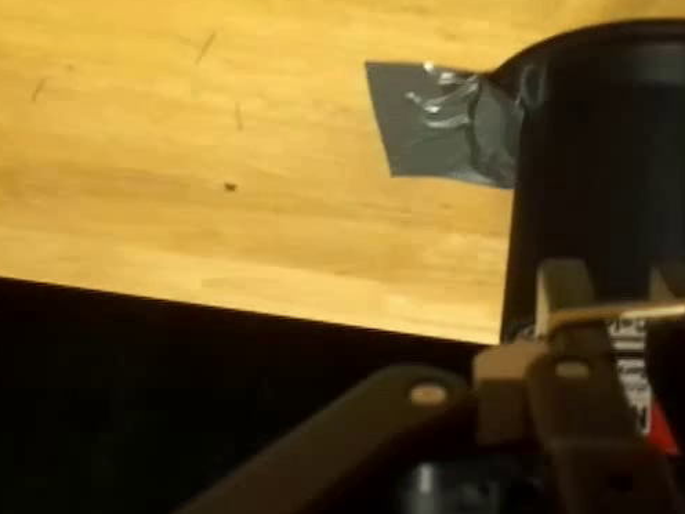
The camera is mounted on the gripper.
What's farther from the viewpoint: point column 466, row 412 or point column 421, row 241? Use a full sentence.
For point column 466, row 412 versus point column 421, row 241, the deeper object is point column 421, row 241.

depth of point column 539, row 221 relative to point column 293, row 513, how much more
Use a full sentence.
Compared with point column 293, row 513, point column 539, row 221 is farther from the lens by 0.148 metres.

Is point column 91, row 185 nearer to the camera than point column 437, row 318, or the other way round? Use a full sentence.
Between point column 437, row 318 and point column 91, row 185, the one closer to the camera is point column 91, row 185.

